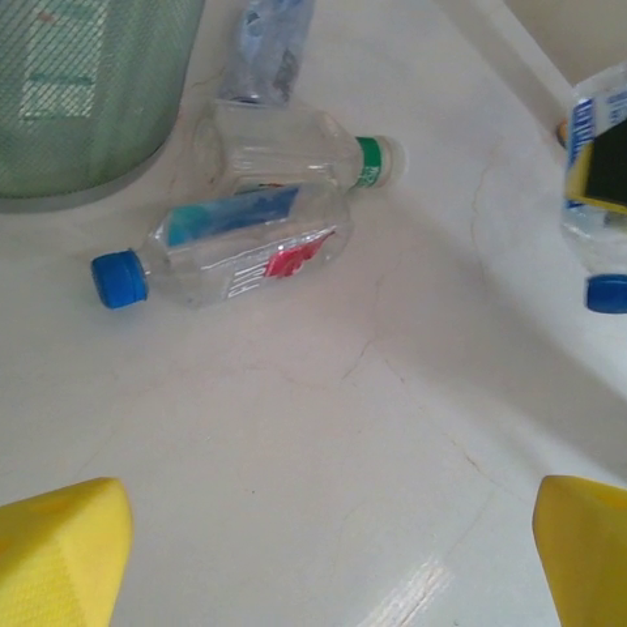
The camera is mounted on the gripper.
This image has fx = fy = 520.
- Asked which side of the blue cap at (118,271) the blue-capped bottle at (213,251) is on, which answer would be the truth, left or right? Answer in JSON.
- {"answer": "right"}
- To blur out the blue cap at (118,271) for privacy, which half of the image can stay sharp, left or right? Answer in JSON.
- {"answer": "right"}
